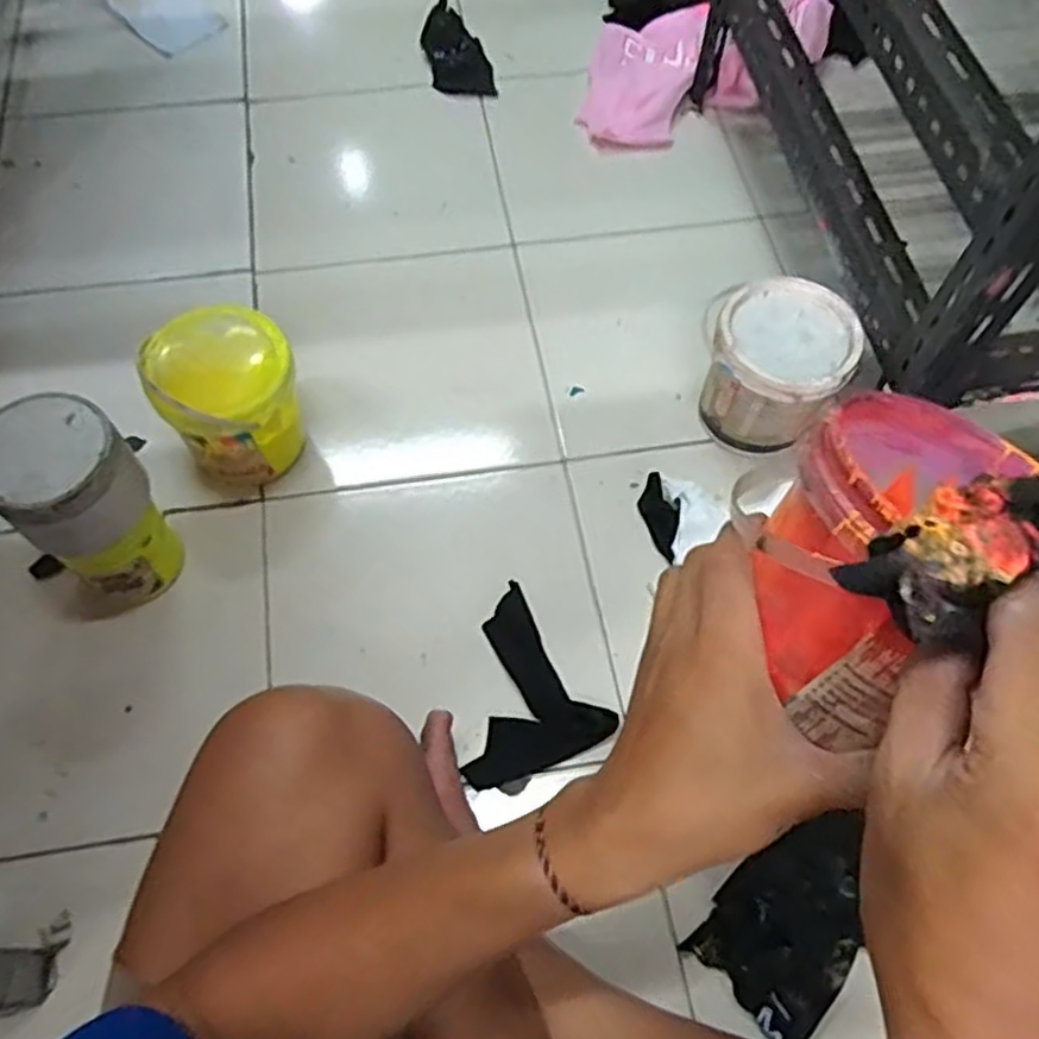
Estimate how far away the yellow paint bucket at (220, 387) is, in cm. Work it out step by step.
Endpoints: (232, 305), (232, 492)
True size ≈ 17.6 cm
Size in the image = 492 - 305 = 187 px
Focal length ≈ 790 px
Depth = focal length · true size / size in the image = 790 · 17.6 / 187 = 74.4 cm
